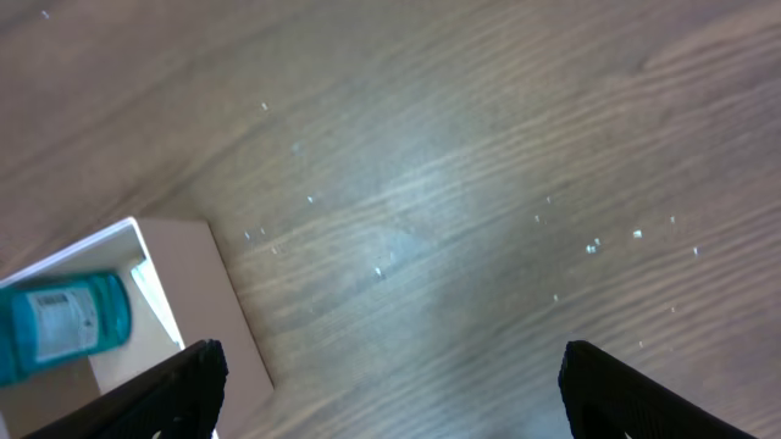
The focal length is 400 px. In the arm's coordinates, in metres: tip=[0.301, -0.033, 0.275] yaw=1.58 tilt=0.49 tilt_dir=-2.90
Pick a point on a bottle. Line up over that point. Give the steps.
Bottle: at (66, 315)
Where the gripper would land: (425, 268)
Gap right in the image ≈ -0.315 m
Gap up in the image ≈ -0.041 m
Image right, in the arm's axes = (cos(yaw), sin(yaw)) = (cos(1.58), sin(1.58)) = (-0.009, 1.000)
Image up, in the arm's axes = (-sin(yaw), cos(yaw)) = (-1.000, -0.009)
Move = gap right × image right + gap up × image up = -0.315 × (-0.009, 1.000) + (-0.041) × (-1.000, -0.009) = (0.044, -0.315) m
Goal = tip + move = (0.301, -0.033) + (0.044, -0.315) = (0.345, -0.348) m
Distance to move = √(0.044² + (-0.315)²) = 0.318 m
Lined up to begin with (within 0.02 m)? 0.318 ≥ 0.02, so no
